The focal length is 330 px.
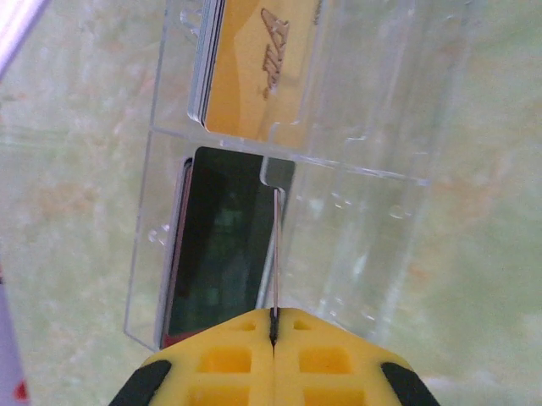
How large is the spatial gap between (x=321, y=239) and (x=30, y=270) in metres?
0.419

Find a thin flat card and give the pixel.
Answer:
(276,254)

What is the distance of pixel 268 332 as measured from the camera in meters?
0.075

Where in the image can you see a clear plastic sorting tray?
[373, 211]

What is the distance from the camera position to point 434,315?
177mm

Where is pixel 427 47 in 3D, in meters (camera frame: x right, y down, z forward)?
(0.081, -0.081, 0.172)

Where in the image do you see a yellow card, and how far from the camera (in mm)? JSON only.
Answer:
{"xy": [254, 68], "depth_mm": 138}

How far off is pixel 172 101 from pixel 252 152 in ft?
0.528

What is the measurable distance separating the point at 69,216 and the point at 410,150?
1.188 feet

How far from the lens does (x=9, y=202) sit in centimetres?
45.5

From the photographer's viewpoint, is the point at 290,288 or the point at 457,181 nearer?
the point at 457,181

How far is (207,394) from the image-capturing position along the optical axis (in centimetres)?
5.9

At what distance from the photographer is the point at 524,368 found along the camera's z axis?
6.20 inches

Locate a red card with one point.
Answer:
[182,337]

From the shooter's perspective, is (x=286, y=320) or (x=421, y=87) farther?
(x=421, y=87)

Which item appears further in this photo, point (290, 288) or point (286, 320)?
point (290, 288)

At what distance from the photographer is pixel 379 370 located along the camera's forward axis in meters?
0.059

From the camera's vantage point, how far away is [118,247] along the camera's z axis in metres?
0.325

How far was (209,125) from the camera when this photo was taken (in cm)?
12.8

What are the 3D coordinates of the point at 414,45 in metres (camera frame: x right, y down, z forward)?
(0.076, -0.084, 0.175)

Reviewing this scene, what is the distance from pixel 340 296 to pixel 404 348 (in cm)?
4.4

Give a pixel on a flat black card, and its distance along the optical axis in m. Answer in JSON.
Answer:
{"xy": [220, 245], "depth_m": 0.146}
